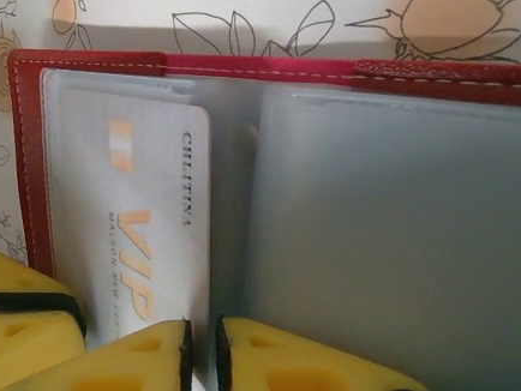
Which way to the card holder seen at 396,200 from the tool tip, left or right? Right.
